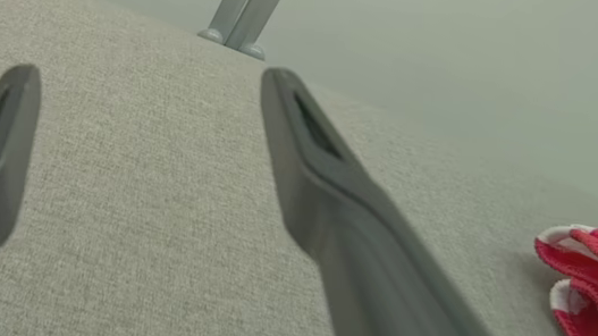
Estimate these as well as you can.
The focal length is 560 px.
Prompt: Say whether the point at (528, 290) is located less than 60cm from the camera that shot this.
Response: Yes

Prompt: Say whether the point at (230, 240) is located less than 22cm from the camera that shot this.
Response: No

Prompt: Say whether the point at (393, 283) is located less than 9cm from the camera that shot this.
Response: Yes

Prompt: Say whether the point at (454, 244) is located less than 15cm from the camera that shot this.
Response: No

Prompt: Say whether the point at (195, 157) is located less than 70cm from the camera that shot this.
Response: Yes

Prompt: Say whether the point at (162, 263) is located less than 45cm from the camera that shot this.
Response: Yes

